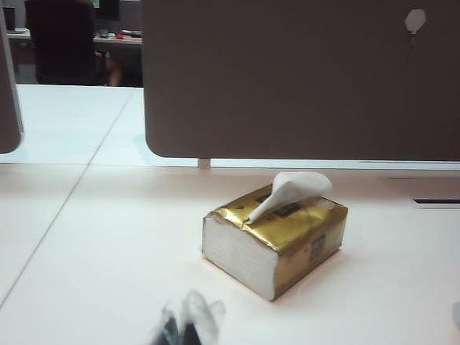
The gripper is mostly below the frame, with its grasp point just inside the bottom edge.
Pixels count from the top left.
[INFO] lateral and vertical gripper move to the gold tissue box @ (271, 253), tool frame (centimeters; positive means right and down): (6.0, 12.9)
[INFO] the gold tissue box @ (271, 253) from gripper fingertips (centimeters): 24.0
